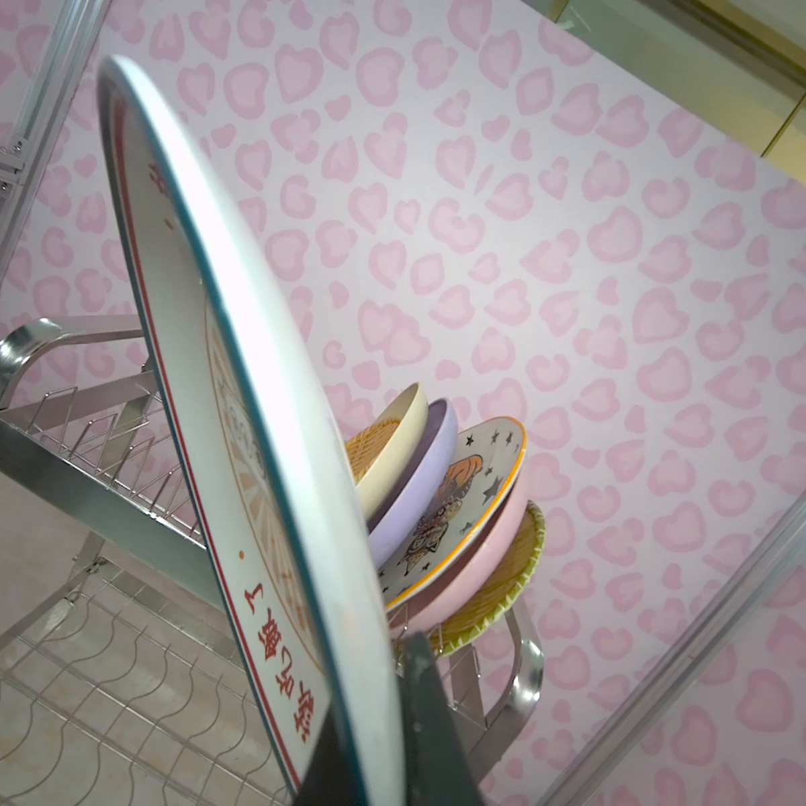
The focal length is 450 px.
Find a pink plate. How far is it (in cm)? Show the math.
Pixel: (447, 594)
Endpoints: (401, 637), (527, 503)
Size in pixels = √((527 − 401)² + (637 − 503)²) = 184 px
Physical size ≈ 12.3 cm
Depth = focal length × physical size / size in pixels = 450 × 12.3 / 184 = 30.1 cm
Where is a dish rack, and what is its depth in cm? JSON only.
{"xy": [102, 706], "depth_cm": 51.5}
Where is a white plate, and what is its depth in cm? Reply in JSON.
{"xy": [250, 415], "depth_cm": 6.5}
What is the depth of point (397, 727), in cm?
6.5
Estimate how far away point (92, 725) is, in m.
0.49
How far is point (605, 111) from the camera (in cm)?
60.6
